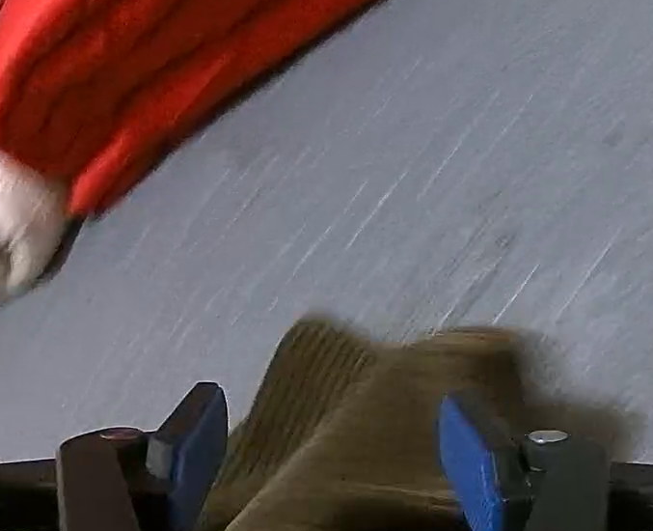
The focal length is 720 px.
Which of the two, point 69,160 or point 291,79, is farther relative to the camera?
point 69,160

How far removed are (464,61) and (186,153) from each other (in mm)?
378

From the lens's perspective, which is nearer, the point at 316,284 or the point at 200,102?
the point at 316,284

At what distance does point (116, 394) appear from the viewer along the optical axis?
0.567 metres

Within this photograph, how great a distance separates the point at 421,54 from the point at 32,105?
17.32 inches

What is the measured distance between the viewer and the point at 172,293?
60.6cm

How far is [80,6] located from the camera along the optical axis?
0.656 meters

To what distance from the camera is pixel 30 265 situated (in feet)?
2.821

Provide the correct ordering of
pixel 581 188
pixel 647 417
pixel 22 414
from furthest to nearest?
pixel 22 414, pixel 581 188, pixel 647 417

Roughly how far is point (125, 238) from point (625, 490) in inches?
28.56

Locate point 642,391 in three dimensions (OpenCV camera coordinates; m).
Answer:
(0.127, 0.051, 0.269)

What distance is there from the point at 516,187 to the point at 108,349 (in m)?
0.396

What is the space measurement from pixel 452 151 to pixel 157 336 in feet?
0.916

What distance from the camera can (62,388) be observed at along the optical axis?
64.6 centimetres

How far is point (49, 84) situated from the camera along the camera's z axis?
28.46 inches

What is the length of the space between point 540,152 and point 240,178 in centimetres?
32.1

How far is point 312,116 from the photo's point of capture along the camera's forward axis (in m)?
0.633

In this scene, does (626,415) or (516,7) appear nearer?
(626,415)

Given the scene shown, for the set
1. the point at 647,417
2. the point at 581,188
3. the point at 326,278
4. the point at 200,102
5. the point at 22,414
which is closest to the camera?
the point at 647,417

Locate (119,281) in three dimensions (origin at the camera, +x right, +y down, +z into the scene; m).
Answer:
(-0.206, 0.017, 0.703)

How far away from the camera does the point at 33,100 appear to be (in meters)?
0.737

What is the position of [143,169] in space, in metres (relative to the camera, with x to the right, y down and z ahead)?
(-0.217, -0.113, 0.836)

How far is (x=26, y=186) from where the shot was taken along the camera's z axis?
83.9cm
